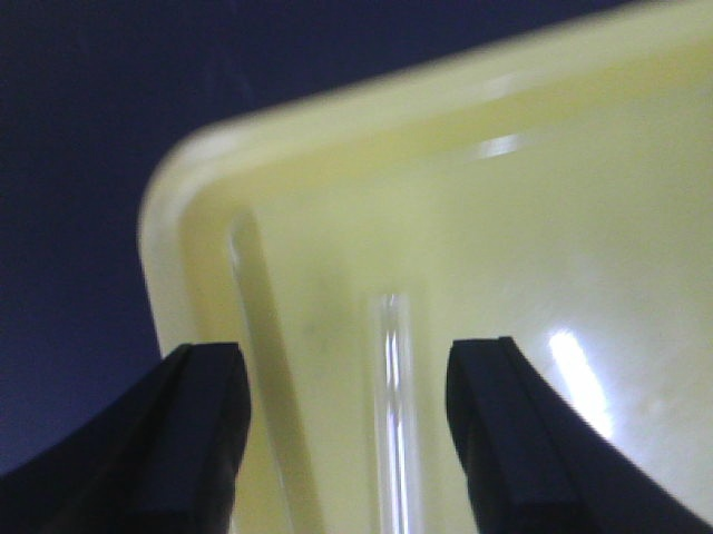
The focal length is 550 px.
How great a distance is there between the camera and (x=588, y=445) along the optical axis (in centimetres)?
7.6

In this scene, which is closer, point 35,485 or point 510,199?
point 35,485

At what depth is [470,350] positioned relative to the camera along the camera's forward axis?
0.345ft

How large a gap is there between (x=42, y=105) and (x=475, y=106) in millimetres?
180

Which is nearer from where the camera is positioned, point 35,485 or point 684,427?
point 35,485

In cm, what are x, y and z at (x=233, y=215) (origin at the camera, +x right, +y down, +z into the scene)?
(-4.4, -1.2, 21.8)

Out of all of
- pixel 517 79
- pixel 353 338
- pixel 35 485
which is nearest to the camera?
pixel 35 485

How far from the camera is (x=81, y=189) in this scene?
0.754 feet

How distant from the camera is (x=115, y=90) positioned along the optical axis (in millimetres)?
235

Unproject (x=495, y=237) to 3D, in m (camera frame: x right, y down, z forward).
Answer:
(0.061, -0.003, 0.220)

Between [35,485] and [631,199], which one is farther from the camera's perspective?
[631,199]

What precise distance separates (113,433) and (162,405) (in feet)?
0.04

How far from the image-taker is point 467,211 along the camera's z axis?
0.728ft

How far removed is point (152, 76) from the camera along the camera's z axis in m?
0.23

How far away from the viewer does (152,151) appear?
23.1 cm

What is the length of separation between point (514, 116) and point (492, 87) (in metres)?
0.02

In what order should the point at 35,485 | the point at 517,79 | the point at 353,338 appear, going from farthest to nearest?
the point at 353,338
the point at 517,79
the point at 35,485

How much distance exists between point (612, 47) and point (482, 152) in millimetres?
57

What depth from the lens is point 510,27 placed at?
23.0cm

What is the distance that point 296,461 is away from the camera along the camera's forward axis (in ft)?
0.70

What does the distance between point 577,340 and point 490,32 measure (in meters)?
0.13

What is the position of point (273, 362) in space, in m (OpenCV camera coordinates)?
(-0.027, 0.047, 0.217)

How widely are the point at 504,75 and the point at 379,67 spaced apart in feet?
0.18
